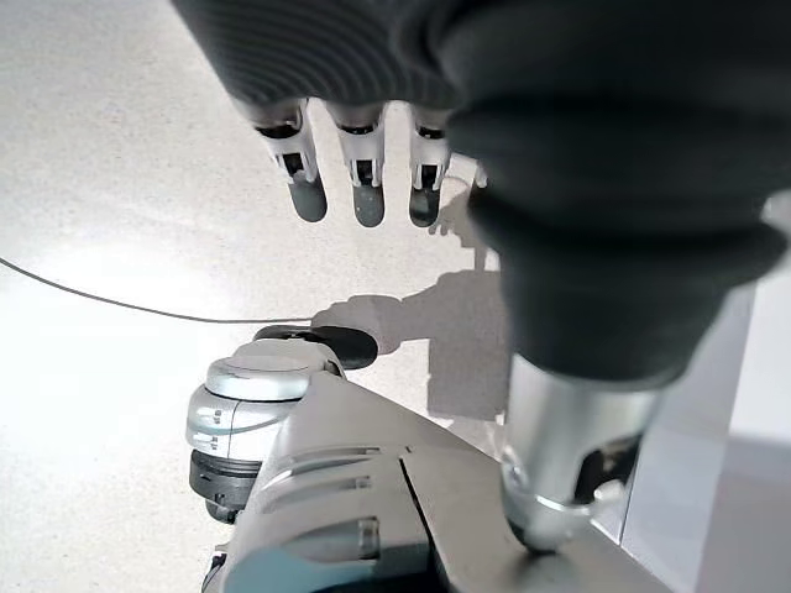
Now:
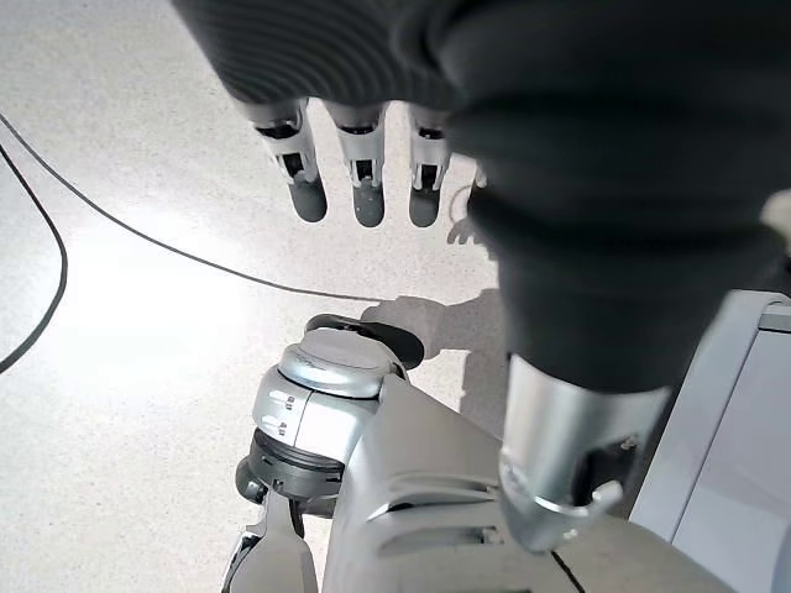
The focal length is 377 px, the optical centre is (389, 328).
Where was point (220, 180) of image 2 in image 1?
[137, 207]
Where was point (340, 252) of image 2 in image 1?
[276, 262]
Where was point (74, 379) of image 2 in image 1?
[17, 433]
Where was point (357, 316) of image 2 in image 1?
[305, 323]
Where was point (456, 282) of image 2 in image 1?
[398, 274]
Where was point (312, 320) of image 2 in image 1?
[257, 334]
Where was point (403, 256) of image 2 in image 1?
[341, 256]
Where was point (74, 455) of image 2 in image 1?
[30, 510]
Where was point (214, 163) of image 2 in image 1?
[128, 190]
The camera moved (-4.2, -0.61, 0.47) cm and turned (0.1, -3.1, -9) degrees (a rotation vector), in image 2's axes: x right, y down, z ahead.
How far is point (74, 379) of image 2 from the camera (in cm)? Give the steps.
In image 1: (17, 433)
Lens distortion: small
Without the rotation = (17, 433) rotated by (-0.1, 3.1, 9) degrees = (44, 373)
Parallax in x = 44 - 74 = -30 px
Pixels from centre = 44 - 389 = -345 px
Depth = (focal length * move right - pixels from centre * move ahead) / parallax = (377 * (-4.2) - (-345) * 0.47) / (-30) = (-1583.4 - (-162.15)) / (-30) = -1421.25 / (-30) = 47.4 cm
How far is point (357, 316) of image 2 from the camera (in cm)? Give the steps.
In image 1: (305, 323)
Lens distortion: small
Without the rotation = (305, 323) rotated by (-0.1, 3.1, 9) degrees = (328, 312)
Parallax in x = 328 - 357 = -29 px
Pixels from centre = 328 - 389 = -61 px
Depth = (focal length * move right - pixels from centre * move ahead) / parallax = (377 * (-4.2) - (-61) * 0.47) / (-29) = (-1583.4 - (-28.67)) / (-29) = -1554.73 / (-29) = 53.6 cm
